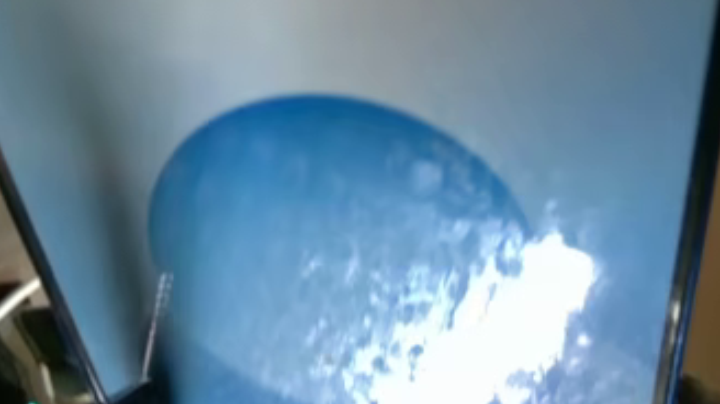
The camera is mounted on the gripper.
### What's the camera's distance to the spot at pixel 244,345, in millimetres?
About 85 millimetres

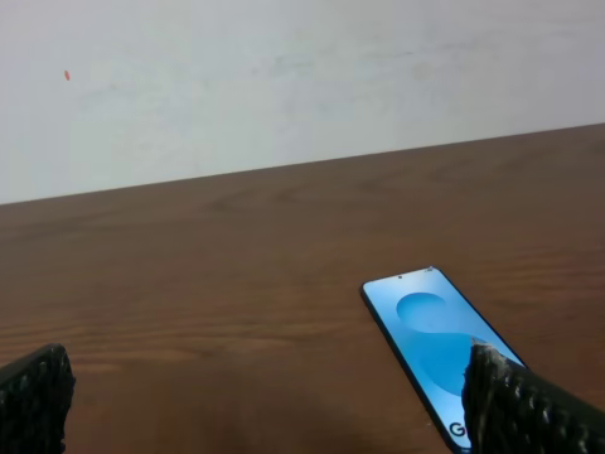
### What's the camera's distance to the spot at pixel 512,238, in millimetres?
About 419 millimetres

